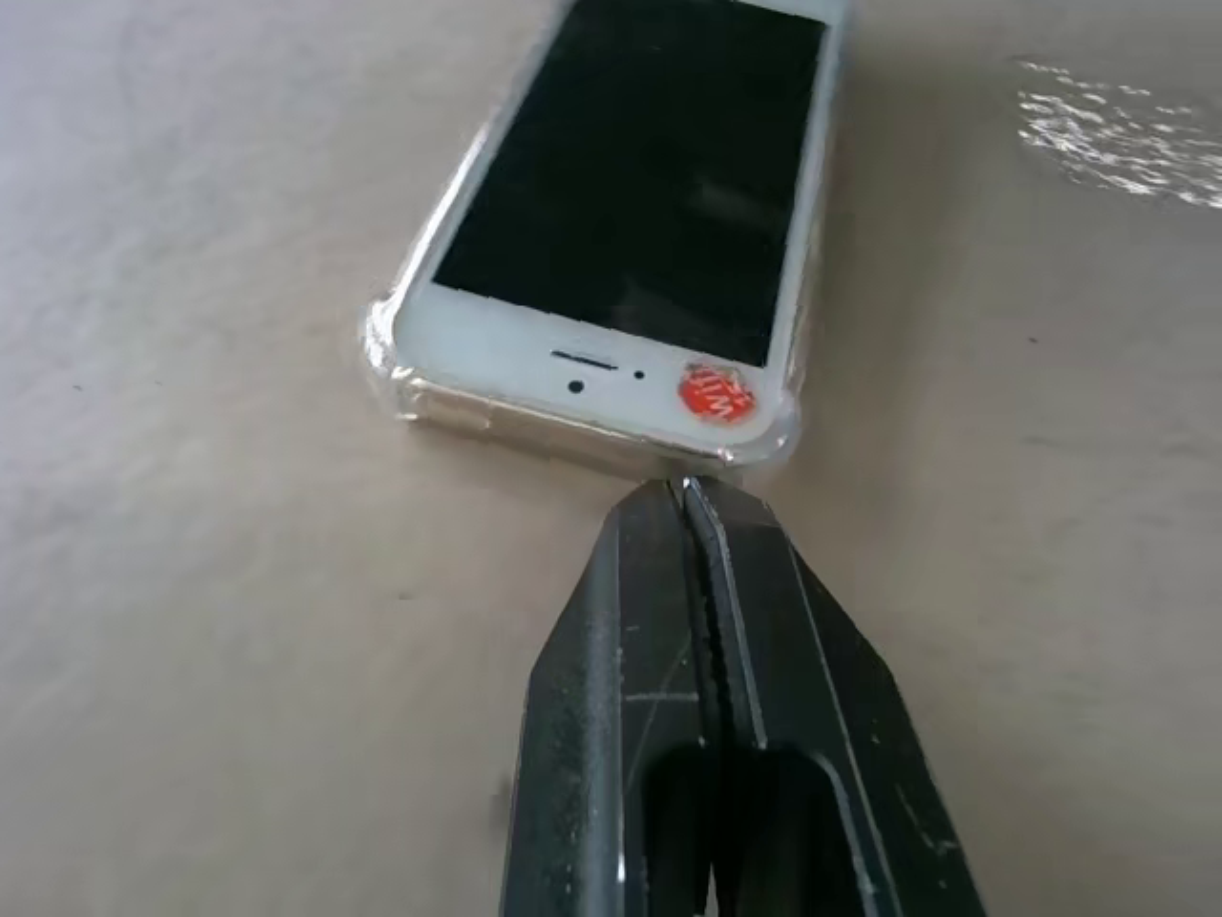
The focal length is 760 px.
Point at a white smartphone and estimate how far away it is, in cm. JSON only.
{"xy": [608, 262], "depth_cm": 11.8}
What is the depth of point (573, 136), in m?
0.130
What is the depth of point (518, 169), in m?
0.126
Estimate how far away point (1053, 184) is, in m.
0.143
